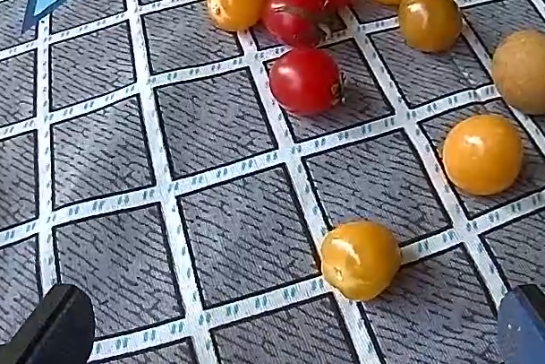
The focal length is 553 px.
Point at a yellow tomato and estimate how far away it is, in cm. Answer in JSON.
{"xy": [360, 258], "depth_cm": 13.3}
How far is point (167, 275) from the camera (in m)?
0.147
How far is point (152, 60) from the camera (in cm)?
19.4
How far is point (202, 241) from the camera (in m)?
0.153
